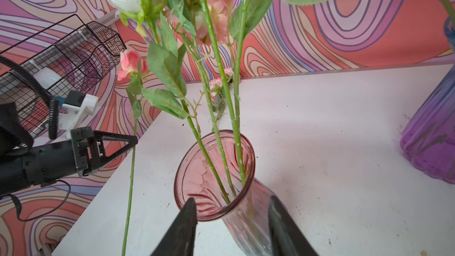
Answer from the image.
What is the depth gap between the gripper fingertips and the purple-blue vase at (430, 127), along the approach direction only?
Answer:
roughly 14.4 centimetres
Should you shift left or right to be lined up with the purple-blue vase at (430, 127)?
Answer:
right
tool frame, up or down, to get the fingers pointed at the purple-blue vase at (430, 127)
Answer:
down
